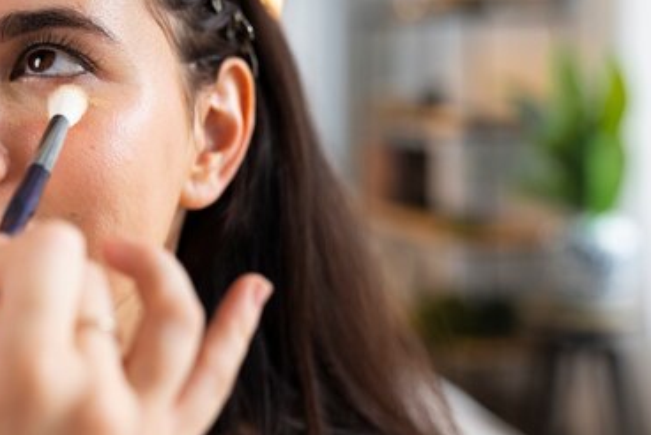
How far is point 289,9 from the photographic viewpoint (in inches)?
169

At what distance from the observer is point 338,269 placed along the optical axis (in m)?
1.05

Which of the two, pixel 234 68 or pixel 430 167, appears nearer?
pixel 234 68

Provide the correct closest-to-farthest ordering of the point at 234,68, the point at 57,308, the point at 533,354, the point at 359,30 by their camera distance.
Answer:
1. the point at 57,308
2. the point at 234,68
3. the point at 533,354
4. the point at 359,30

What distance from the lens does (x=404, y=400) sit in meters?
1.07

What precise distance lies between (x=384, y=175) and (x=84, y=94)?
3.60 metres

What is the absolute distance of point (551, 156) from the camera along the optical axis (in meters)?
3.09

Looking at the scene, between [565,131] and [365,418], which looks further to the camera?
[565,131]

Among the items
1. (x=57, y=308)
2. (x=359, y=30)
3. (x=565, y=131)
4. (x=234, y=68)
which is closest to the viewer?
(x=57, y=308)

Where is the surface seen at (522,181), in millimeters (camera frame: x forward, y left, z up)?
(3260, -531, 99)

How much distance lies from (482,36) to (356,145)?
0.82 metres

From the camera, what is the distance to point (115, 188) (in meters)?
0.75

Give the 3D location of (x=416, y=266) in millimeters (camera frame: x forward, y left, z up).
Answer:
(4146, -312, -167)

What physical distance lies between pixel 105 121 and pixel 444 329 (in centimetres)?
292

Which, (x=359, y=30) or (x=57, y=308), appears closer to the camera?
(x=57, y=308)

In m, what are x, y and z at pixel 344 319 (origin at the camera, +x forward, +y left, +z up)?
(1.04, -0.02, -0.09)

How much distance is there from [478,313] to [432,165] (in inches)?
23.1

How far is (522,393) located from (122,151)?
314 centimetres

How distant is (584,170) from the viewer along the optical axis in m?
3.02

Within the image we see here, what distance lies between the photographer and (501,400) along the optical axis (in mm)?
3771

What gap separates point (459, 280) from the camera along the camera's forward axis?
376cm

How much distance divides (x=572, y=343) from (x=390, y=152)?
130cm

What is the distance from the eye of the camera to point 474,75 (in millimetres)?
4093
